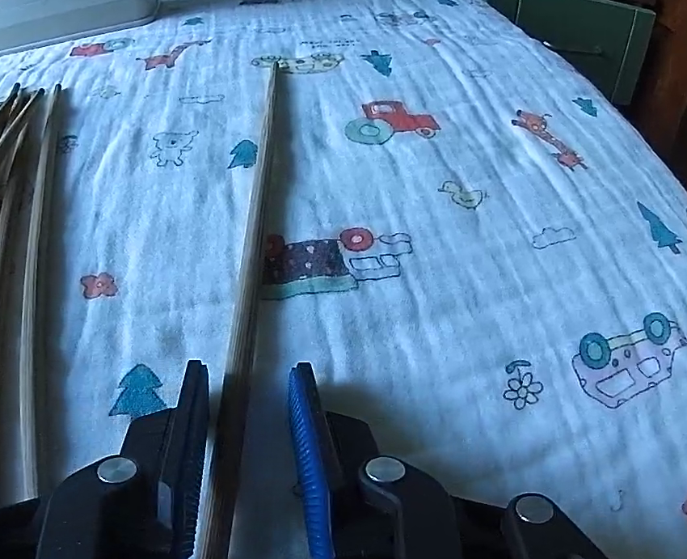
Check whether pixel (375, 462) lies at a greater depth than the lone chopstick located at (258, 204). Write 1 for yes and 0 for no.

0

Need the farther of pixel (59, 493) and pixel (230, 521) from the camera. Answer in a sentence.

Pixel (230, 521) is further away.

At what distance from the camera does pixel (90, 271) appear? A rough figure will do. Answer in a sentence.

The depth is 6 inches.

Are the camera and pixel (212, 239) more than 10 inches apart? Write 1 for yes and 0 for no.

0

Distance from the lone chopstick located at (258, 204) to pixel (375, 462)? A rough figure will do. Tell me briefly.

4 inches or so.

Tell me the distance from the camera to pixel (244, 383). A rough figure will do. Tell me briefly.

Around 5 inches.

